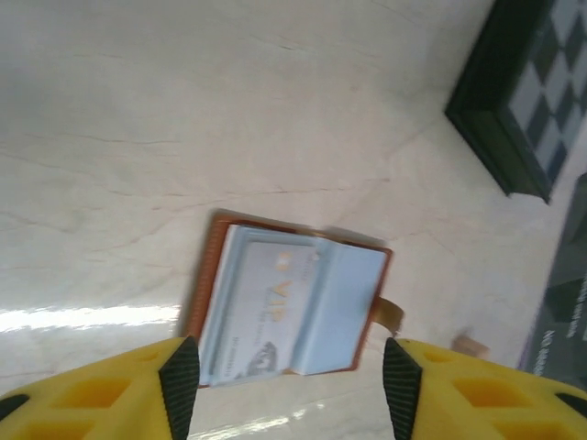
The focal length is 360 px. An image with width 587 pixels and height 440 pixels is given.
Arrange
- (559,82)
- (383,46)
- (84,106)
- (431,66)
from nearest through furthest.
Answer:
(84,106) → (383,46) → (431,66) → (559,82)

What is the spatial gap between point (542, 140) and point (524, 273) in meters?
0.255

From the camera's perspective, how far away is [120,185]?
16.3 cm

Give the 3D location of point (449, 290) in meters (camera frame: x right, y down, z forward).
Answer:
(0.172, 0.073, 0.382)

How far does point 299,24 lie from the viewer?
0.196m

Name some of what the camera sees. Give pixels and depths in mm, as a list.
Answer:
- pale credit card (258, 307): 214 mm
- holder (293, 313): 233 mm

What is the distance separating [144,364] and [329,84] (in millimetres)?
192

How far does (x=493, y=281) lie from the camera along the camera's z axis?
448 mm

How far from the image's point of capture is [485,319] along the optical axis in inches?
18.27

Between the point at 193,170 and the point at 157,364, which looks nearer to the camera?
the point at 157,364

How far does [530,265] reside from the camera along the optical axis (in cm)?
51.5

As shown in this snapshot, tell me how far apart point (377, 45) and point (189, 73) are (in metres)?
0.131

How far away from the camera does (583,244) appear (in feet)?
1.976

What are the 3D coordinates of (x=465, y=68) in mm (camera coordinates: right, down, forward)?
(147, -127, 295)

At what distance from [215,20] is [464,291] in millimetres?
376

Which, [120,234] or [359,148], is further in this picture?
[359,148]

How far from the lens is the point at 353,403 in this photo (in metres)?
0.325

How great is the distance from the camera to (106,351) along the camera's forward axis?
0.178 metres
